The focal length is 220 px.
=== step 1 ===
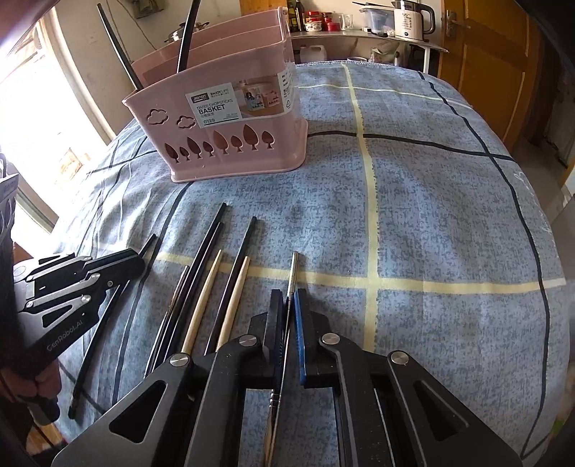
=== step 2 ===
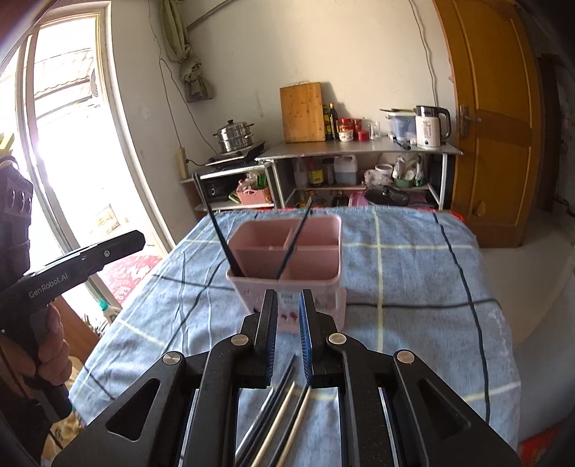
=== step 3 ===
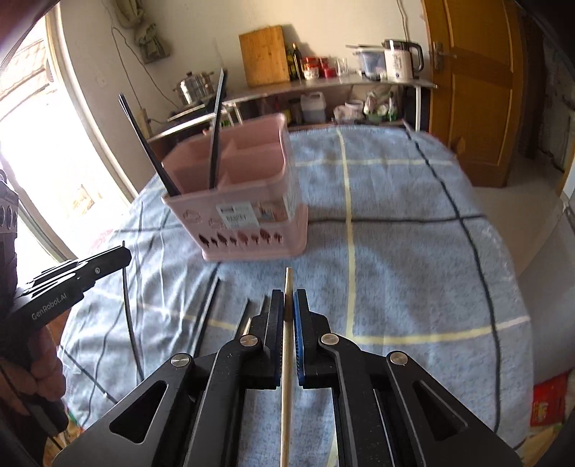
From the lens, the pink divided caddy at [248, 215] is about 8.9 in away.
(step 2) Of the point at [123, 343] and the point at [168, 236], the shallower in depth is the point at [123, 343].
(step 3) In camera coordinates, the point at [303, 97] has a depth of 48.2 in.
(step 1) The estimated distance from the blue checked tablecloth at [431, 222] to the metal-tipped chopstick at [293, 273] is 4.1 in.
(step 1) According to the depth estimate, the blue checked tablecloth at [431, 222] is 5.2 in from the camera.
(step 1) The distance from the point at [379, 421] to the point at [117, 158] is 18.3 in.
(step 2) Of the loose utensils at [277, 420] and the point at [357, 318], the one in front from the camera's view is the loose utensils at [277, 420].
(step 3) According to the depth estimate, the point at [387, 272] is 8.5 in from the camera.
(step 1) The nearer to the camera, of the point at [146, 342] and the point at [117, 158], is the point at [146, 342].
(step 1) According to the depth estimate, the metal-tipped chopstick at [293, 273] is 5.3 in from the camera.
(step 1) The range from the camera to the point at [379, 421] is 1.6 in.
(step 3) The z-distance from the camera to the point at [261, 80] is 47.8 in.
